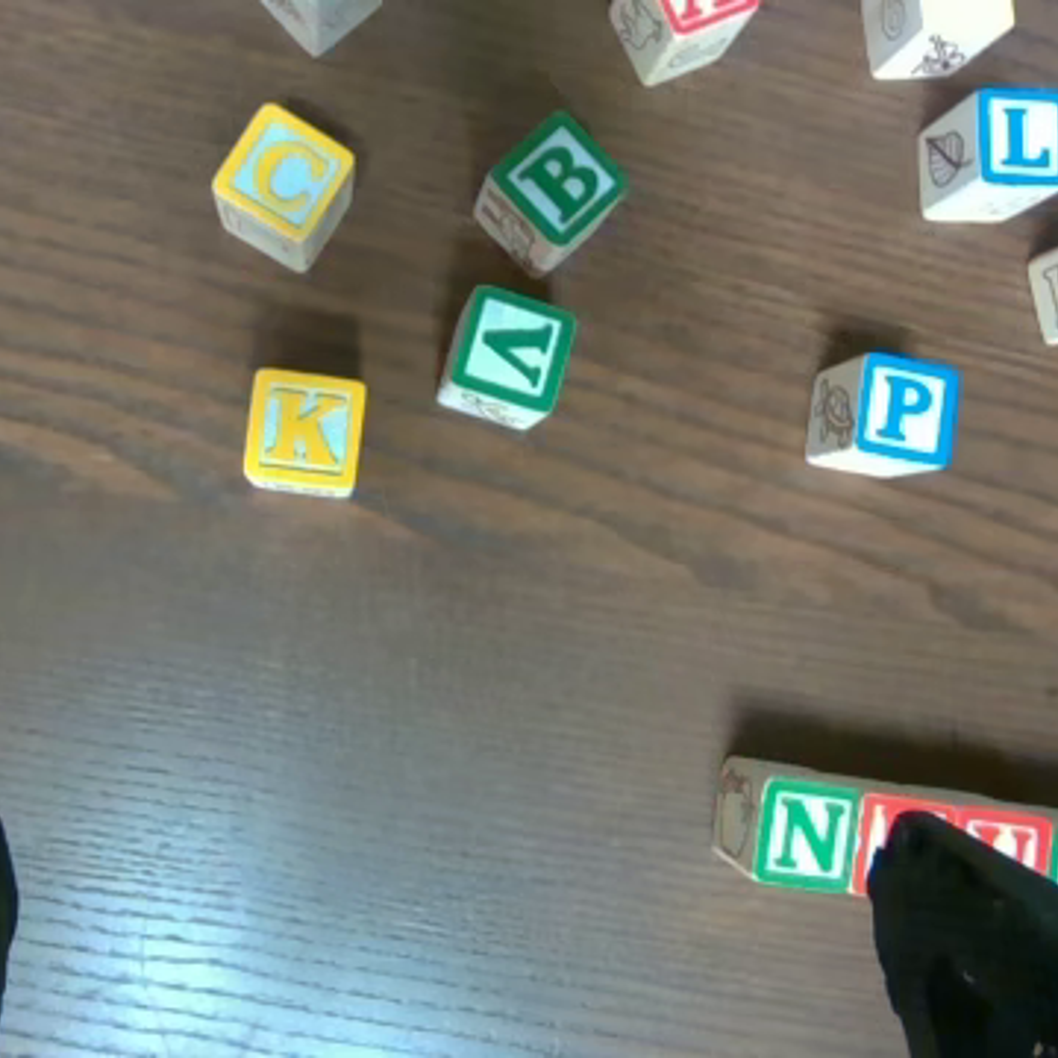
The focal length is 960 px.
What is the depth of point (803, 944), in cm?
29.9
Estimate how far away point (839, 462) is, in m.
0.30
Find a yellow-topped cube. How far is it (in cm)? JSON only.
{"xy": [307, 407], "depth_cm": 25.8}
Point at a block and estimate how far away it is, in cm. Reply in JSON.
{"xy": [283, 180], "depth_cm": 26.1}
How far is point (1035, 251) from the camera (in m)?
0.32
